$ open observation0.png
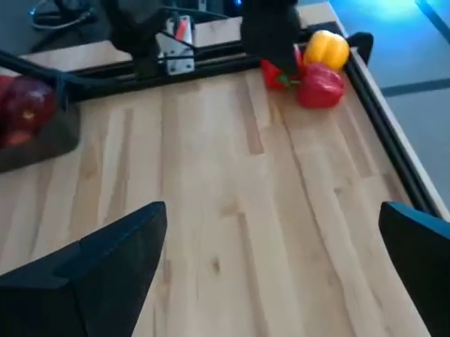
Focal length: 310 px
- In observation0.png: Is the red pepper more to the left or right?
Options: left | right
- right
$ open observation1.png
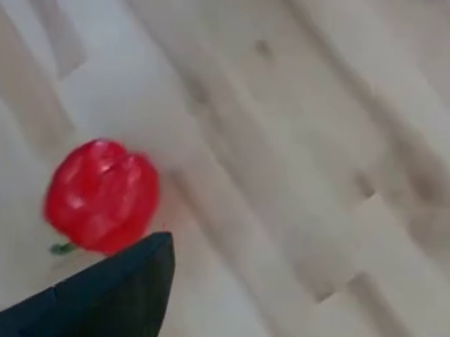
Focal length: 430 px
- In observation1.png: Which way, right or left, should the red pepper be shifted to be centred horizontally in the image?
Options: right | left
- right
